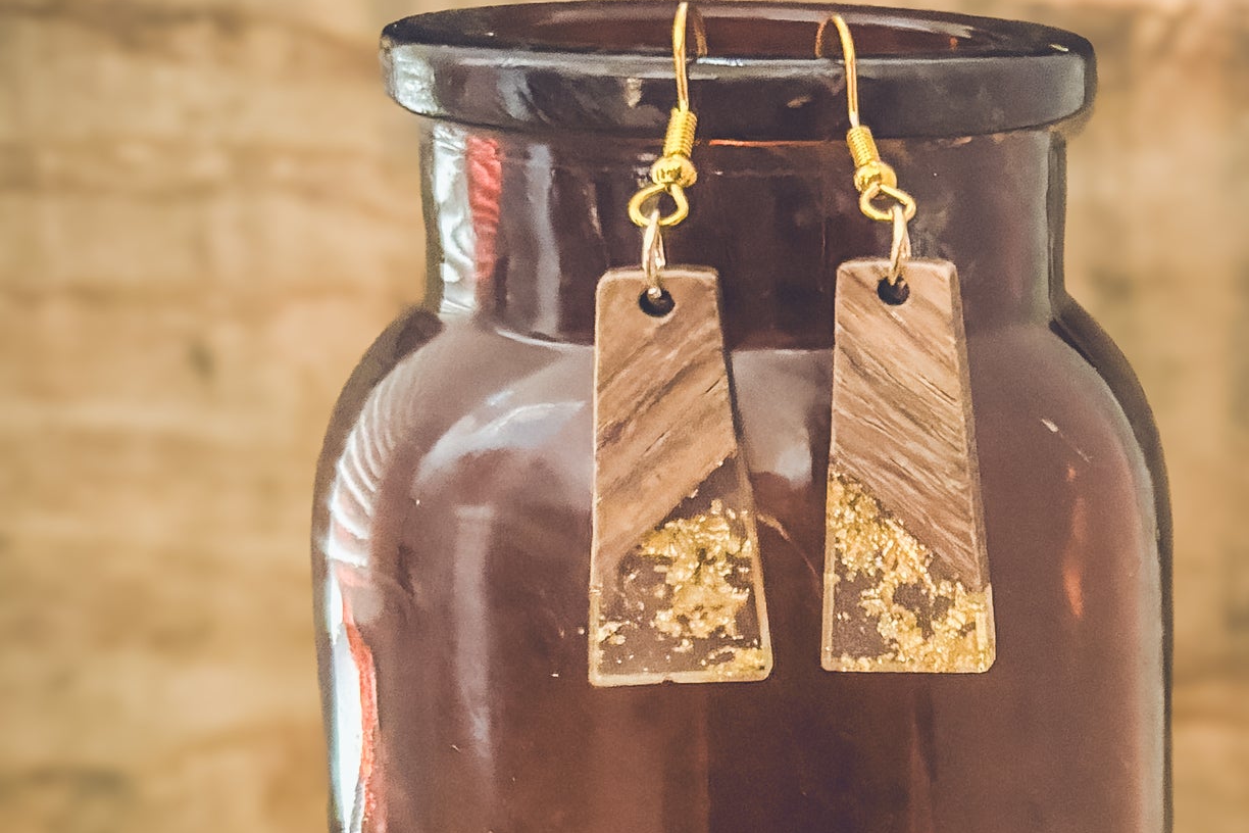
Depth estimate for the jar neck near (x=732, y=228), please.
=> ~20 cm
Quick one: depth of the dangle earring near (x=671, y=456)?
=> ~19 cm
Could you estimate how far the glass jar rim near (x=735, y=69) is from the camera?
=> ~20 cm
